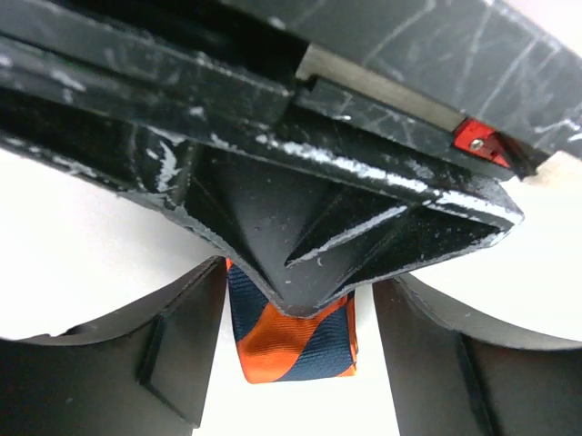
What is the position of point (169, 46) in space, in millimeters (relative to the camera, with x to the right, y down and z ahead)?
(-13, -17, 35)

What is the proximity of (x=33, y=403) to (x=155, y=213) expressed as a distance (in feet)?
0.35

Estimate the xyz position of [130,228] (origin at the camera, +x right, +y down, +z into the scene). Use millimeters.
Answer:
(-71, 4, 152)

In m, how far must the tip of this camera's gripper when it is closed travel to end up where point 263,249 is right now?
0.07

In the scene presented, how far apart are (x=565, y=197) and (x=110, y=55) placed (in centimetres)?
16.9

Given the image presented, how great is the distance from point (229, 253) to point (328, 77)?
46mm

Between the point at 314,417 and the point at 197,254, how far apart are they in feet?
0.33

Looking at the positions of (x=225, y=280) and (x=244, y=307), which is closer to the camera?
(x=244, y=307)

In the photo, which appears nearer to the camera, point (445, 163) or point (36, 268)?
point (445, 163)

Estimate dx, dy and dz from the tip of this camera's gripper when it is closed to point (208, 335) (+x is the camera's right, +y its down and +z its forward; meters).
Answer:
(-0.031, 0.022, -0.026)

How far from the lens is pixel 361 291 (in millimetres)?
157

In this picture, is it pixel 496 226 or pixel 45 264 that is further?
pixel 45 264

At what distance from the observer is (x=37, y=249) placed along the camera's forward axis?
0.510 ft

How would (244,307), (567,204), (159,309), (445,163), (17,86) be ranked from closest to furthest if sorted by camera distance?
(17,86)
(445,163)
(159,309)
(244,307)
(567,204)

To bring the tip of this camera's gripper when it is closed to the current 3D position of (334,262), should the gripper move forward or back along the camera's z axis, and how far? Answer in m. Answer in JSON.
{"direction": "back", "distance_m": 0.057}

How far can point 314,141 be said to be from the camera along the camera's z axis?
0.05 meters

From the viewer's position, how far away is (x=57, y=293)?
161 mm

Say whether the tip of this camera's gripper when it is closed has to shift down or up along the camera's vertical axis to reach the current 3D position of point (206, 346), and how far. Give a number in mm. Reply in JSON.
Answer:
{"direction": "down", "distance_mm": 24}

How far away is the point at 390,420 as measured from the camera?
17.4cm

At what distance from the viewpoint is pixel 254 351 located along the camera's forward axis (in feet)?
0.40

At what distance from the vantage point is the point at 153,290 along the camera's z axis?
159 mm

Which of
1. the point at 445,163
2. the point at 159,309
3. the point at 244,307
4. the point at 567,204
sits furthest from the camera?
the point at 567,204

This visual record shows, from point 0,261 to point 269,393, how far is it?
0.14 m

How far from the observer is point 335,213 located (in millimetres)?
74

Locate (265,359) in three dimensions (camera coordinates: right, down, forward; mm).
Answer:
(-10, 49, 123)

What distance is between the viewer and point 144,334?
0.242 ft
